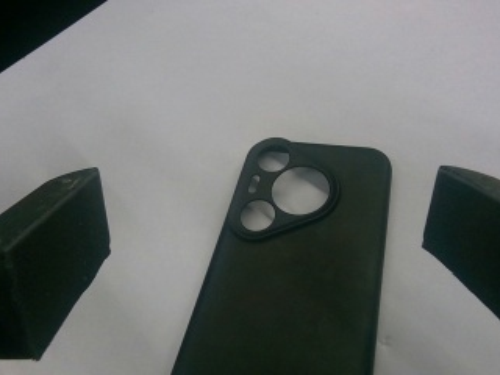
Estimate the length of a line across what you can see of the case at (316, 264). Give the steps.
Physical span ≈ 7.5 cm
Opposite edges: (213, 254), (381, 271)
Span in pixels = √((381 - 213)² + (271 - 254)²) = 169 px
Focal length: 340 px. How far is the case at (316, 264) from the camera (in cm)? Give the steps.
Depth = focal length · physical span / span in pixels = 340 · 7.5 / 169 = 15.1 cm
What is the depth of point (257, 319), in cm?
14.2
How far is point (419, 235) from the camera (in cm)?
15.4
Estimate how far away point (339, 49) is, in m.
0.239
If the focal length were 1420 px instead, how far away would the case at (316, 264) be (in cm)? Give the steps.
Depth = focal length · physical span / span in pixels = 1420 · 7.5 / 169 = 63.0 cm
